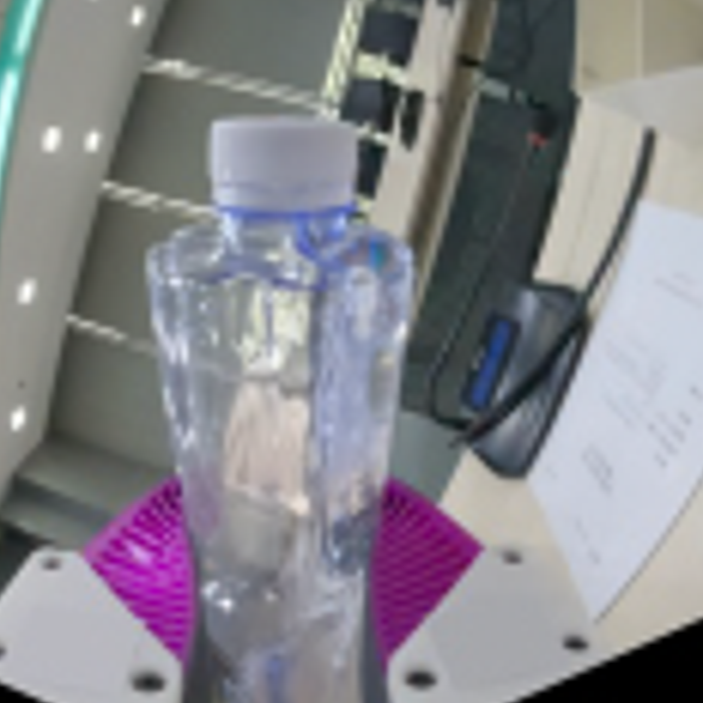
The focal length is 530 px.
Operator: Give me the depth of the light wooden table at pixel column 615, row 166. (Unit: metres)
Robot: 0.467 metres.
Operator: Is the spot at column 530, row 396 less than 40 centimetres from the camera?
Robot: No.
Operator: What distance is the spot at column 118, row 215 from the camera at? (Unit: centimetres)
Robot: 472.1 centimetres.
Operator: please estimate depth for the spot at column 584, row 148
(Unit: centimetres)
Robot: 53.6 centimetres.
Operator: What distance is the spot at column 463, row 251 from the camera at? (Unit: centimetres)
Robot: 181.1 centimetres.
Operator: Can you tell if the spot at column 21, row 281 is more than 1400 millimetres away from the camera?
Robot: Yes.
